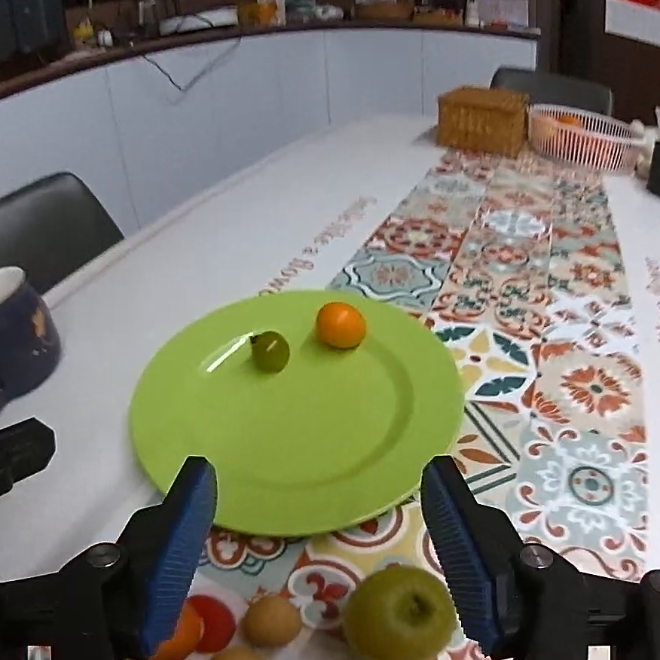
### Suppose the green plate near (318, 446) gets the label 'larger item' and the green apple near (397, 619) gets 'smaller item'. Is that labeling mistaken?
no

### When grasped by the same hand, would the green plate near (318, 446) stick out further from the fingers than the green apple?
yes

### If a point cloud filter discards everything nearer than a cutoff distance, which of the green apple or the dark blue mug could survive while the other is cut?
the dark blue mug

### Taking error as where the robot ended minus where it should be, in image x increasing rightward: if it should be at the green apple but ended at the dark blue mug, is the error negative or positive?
negative

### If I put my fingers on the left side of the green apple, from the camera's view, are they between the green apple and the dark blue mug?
yes

